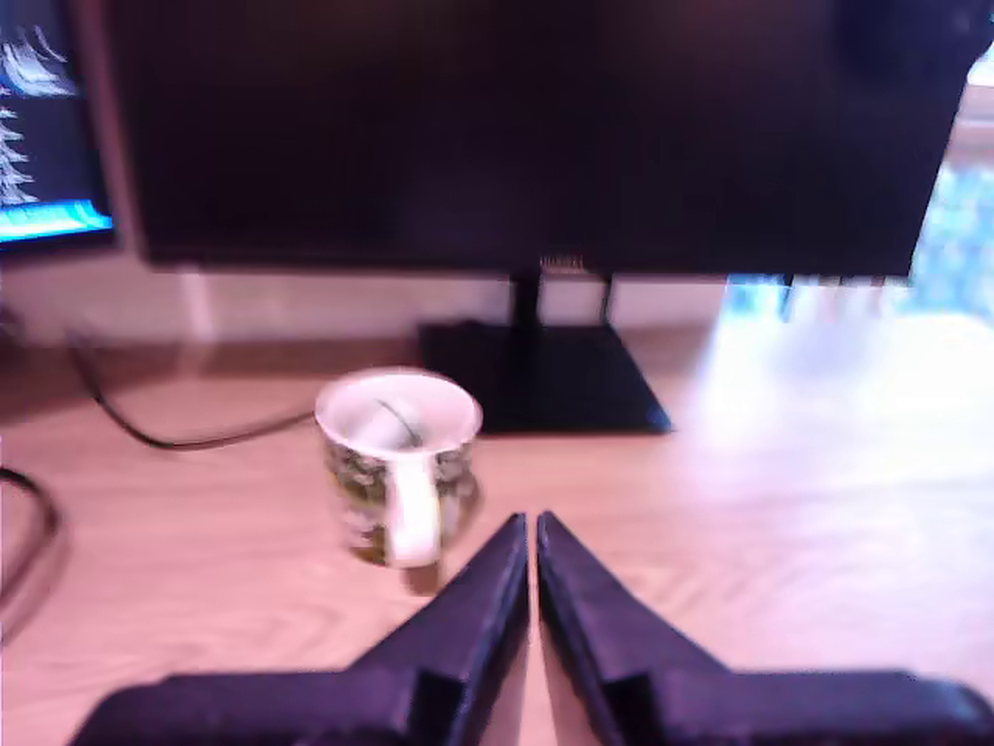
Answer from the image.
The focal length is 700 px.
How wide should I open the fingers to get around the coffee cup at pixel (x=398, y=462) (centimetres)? About 7.1 centimetres
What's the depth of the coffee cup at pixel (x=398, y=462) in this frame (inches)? About 13.3 inches
